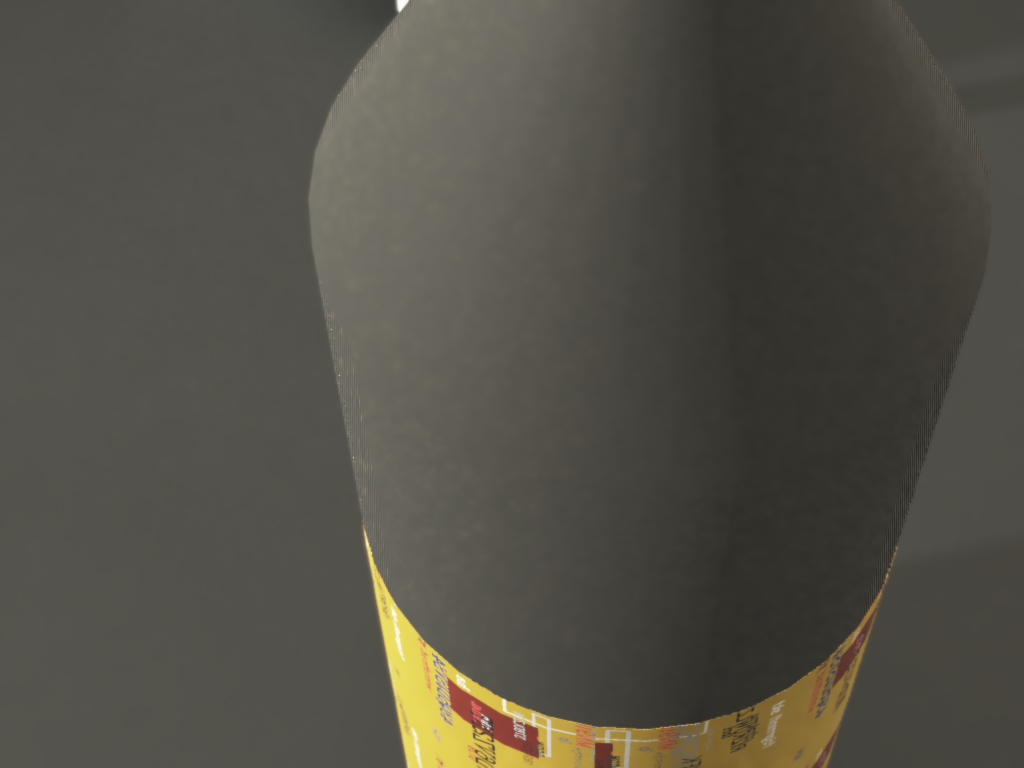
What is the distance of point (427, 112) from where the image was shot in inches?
9.03

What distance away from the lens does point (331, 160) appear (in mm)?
254

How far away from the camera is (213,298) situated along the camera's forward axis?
53.1 cm

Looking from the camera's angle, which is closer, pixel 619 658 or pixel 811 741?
pixel 619 658

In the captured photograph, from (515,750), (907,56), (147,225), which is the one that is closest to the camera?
(907,56)

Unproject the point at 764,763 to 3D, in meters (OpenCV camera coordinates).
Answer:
(0.042, 0.063, 0.332)

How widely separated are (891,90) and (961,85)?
34.9 cm

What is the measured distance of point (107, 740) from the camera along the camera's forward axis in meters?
0.468

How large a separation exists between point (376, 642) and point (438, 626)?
0.599 ft

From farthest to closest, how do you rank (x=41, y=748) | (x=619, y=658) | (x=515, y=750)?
1. (x=41, y=748)
2. (x=515, y=750)
3. (x=619, y=658)

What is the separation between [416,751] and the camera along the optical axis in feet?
1.229

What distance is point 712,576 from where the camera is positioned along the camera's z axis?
25.9 cm

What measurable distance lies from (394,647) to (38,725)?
0.538 ft

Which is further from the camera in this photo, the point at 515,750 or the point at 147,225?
the point at 147,225

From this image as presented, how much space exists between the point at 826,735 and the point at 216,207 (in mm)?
261

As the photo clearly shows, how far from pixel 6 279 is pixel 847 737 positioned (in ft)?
0.821

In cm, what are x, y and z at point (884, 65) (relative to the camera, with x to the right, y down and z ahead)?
(4.2, -3.6, 22.6)

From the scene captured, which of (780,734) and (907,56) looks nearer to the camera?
(907,56)

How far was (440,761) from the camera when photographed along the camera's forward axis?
35.6cm

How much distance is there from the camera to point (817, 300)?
228 mm

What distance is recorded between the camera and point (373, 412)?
0.258m

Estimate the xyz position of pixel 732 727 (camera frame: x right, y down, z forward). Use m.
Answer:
(0.034, 0.053, 0.309)
